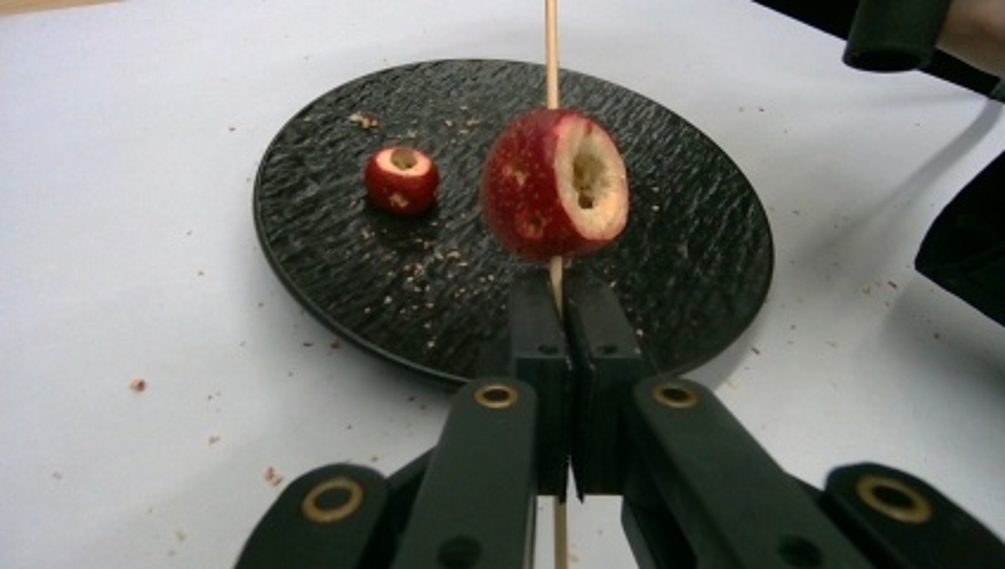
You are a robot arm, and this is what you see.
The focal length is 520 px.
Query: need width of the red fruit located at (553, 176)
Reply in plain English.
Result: My estimate is 0.024m.
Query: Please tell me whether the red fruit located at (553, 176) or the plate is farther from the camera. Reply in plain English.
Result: I'd go with the plate.
